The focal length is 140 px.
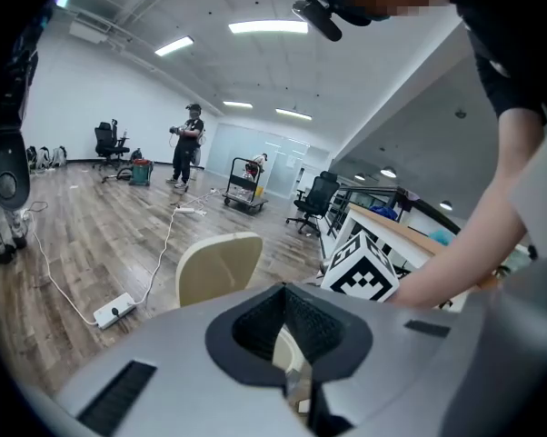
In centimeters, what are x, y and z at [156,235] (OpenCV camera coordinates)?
(-103.7, 15.7, 101.4)

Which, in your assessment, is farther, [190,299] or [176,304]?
[176,304]

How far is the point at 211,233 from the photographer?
1.394m

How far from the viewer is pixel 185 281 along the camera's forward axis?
19.6cm

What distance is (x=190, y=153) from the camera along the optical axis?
228.4 cm

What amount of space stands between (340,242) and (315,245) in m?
1.277

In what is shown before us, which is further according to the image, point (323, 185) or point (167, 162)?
point (167, 162)

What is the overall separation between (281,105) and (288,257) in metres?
5.667

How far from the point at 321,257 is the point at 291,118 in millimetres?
5548

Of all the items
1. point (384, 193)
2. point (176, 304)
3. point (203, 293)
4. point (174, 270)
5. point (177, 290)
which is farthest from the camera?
point (384, 193)

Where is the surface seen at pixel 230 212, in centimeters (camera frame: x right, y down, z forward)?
(-70.0, -10.2, 217.2)

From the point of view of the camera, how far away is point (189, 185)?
2780 millimetres

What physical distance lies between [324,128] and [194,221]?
5631mm

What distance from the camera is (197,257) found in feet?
0.628

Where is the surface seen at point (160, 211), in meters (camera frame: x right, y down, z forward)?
(-1.365, -0.081, 1.398)

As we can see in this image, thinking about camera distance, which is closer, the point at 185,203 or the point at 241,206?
the point at 185,203

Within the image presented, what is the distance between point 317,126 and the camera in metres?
4.678

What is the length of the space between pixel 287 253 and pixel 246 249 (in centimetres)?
135.6

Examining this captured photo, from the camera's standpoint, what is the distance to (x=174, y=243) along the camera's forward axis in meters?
1.042

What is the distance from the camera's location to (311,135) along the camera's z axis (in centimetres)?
478.2

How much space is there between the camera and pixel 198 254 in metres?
0.190

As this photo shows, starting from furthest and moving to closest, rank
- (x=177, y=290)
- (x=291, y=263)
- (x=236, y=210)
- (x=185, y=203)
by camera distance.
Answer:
(x=236, y=210), (x=185, y=203), (x=291, y=263), (x=177, y=290)

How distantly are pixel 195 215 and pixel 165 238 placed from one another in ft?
2.063
